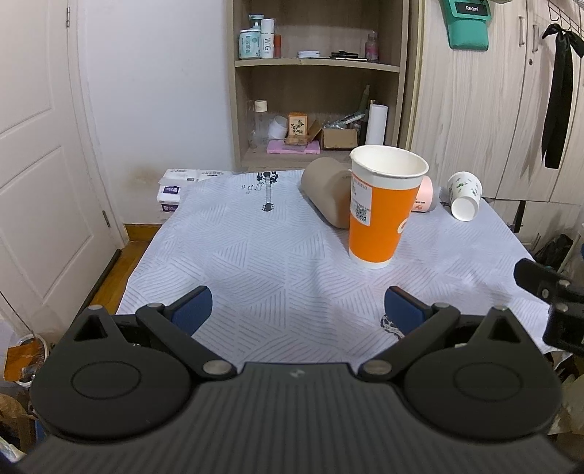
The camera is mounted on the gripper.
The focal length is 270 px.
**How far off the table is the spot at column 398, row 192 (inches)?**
4.3 inches

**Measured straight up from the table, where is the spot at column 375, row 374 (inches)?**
6.7 inches

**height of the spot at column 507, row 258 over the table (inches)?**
0.0 inches

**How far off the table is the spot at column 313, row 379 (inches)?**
6.7 inches

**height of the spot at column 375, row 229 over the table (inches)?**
2.4 inches

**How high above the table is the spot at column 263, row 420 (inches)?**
6.9 inches

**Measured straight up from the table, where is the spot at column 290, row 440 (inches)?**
7.0 inches

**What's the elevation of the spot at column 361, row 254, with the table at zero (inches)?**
0.6 inches

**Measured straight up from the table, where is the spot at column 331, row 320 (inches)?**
0.0 inches

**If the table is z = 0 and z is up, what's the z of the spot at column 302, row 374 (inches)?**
6.7 inches

